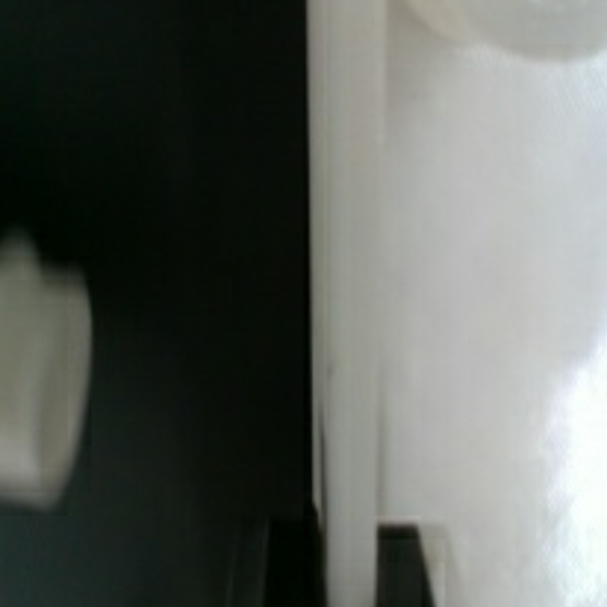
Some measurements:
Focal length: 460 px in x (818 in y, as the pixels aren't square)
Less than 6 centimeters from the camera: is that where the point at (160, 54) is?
no
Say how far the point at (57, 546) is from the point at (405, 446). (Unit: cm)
about 7.6 centimeters
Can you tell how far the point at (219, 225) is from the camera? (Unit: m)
about 0.084 meters
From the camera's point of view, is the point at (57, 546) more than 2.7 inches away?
yes
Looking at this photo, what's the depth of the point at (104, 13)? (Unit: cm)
about 7.6 centimeters
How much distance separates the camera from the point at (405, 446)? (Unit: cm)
about 11.0 centimeters
